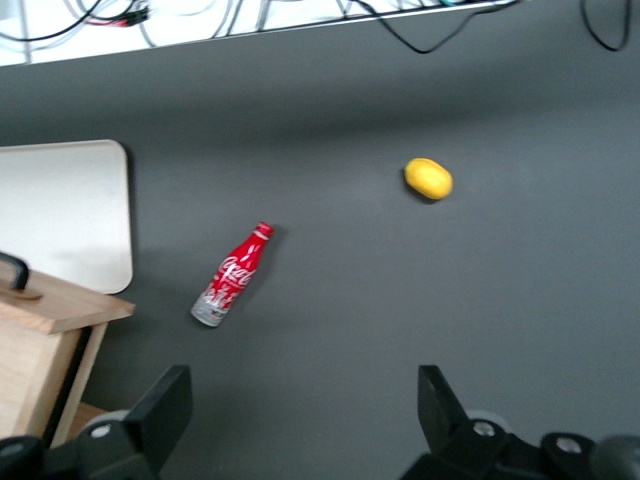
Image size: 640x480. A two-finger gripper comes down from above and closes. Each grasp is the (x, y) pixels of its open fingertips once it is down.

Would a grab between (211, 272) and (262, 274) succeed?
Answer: Yes

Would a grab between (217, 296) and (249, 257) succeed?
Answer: No

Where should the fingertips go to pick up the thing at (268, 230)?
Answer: [[219, 260], [254, 284]]

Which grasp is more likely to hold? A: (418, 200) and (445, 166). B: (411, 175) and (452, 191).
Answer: A

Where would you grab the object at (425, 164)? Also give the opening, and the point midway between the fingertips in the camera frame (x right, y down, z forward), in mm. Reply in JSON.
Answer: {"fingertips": [[415, 198], [437, 161]], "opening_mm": 74, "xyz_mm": [176, -104, 662]}

